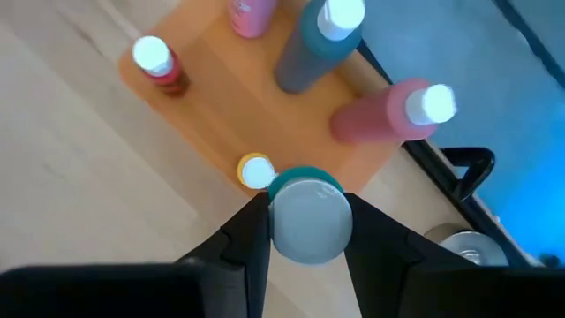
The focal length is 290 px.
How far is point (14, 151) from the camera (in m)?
0.298
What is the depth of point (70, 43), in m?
0.306
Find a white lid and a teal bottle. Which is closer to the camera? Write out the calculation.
White lid: pixel (332, 20), depth ≈ 18.9 cm
Teal bottle: pixel (324, 39), depth ≈ 21.0 cm
Comparison: 18.9 < 21.0
Answer: white lid
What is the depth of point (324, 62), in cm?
22.5
